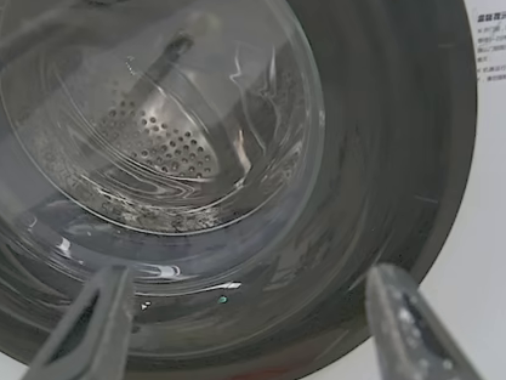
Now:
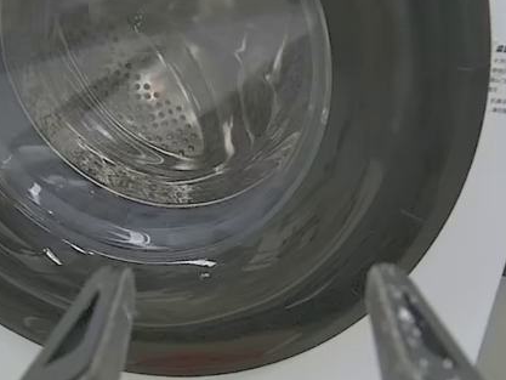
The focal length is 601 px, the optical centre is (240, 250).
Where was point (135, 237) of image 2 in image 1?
[165, 271]
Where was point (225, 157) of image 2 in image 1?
[242, 171]
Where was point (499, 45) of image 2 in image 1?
[478, 15]
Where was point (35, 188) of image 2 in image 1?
[64, 243]
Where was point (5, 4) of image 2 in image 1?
[0, 77]
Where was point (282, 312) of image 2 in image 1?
[320, 317]
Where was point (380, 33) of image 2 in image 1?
[358, 30]
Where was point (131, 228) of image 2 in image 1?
[160, 263]
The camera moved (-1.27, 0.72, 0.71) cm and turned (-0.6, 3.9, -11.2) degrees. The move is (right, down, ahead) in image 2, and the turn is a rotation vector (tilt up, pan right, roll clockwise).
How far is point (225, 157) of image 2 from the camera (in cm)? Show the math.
In image 1: (242, 171)
Lens distortion: small
Corrected for the turn = (242, 171) rotated by (0.6, -3.9, 11.2) degrees = (217, 162)
Parallax in x = 217 − 225 = -8 px, too small to triangulate
Depth ≈ 50.6 cm
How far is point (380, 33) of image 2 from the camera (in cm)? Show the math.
In image 1: (358, 30)
Lens distortion: small
Corrected for the turn = (358, 30) rotated by (0.6, -3.9, 11.2) degrees = (357, 49)
Parallax in x = 357 − 380 = -23 px
Pixels from centre = 357 − 240 = 117 px
Depth = (focal length × move right − pixels from centre × move ahead) ÷ parallax = (601 × (-1.27) − 117 × 0.71) ÷ (-23) = (-763.27 − 83.07) ÷ (-23) = -846.34 ÷ (-23) = 36.8 cm
